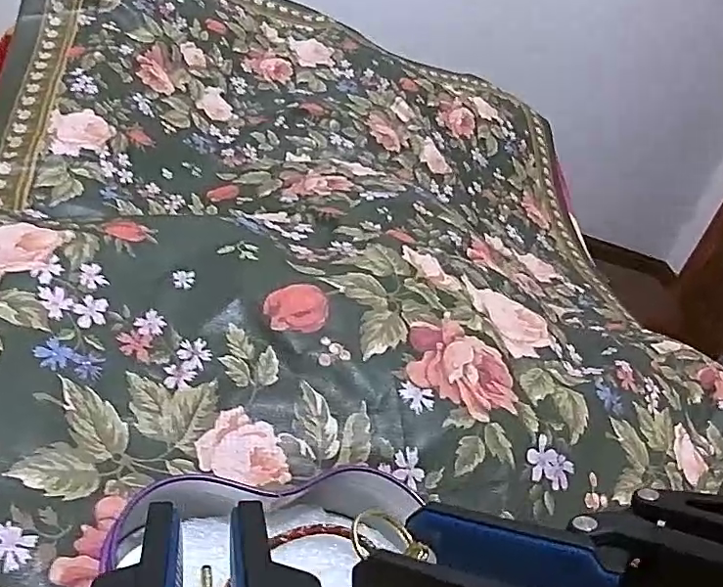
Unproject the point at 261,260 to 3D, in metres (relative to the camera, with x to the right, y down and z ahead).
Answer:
(-0.045, -0.015, 0.269)

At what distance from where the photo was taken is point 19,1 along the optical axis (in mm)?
1140

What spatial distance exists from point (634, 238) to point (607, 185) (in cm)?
32.6

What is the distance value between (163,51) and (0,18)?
0.971 m

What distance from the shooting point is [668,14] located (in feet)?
5.258

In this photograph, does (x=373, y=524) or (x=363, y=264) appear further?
(x=363, y=264)

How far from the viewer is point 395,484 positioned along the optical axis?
0.182 meters

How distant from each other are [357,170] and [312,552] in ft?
1.354

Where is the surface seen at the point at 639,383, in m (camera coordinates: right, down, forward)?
(0.164, 0.045, 0.321)

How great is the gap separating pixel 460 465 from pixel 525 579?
9.5 cm

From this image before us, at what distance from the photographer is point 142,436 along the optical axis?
19.4cm

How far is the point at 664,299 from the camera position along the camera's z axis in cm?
221.0

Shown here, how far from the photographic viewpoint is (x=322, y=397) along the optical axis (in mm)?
232

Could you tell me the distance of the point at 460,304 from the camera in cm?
30.9

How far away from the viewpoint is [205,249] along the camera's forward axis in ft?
0.882

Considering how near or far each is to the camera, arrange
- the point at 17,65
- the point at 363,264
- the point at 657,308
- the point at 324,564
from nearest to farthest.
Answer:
the point at 324,564 → the point at 363,264 → the point at 17,65 → the point at 657,308

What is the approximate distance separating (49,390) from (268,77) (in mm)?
548

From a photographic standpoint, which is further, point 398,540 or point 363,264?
point 363,264

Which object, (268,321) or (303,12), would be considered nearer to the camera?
(268,321)

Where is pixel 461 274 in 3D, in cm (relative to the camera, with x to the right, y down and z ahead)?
(5.7, -1.1, 33.8)

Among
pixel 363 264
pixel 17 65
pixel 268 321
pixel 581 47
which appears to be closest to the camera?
pixel 268 321

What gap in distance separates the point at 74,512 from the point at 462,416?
0.153m

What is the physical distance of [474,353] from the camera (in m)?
0.276
